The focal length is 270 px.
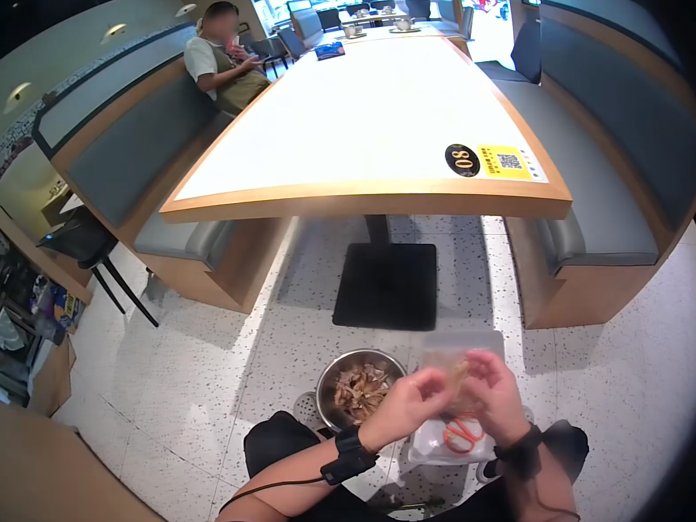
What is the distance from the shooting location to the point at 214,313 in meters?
1.12

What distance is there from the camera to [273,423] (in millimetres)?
442

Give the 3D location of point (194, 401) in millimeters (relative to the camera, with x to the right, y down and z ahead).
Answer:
(-613, 597, 886)

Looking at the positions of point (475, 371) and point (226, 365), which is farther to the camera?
point (226, 365)

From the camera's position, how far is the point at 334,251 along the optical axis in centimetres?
120.8

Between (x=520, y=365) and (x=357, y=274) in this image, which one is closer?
(x=520, y=365)

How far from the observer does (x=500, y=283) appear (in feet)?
3.09

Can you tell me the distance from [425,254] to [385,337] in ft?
1.25

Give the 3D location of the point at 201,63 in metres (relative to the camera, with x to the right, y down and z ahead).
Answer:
(-0.604, -0.864, 0.818)

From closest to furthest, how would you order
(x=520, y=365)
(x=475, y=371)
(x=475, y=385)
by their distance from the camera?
(x=475, y=385)
(x=475, y=371)
(x=520, y=365)

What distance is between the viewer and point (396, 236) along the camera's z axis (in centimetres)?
117.8

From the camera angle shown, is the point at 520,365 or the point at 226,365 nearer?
the point at 520,365

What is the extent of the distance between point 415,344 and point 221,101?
1.36 m

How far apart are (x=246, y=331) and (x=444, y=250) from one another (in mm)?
887

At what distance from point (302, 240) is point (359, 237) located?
26.6cm

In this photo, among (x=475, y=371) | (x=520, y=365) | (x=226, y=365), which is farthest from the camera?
(x=226, y=365)

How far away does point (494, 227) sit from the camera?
3.544 ft

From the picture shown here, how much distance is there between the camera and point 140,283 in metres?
1.32

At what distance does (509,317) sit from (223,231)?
1.06 metres

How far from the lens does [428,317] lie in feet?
3.10

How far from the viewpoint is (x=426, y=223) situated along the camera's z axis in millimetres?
1184

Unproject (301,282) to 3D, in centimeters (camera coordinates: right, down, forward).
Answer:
(-19.7, 9.2, 114.7)

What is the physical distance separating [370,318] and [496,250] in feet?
1.96
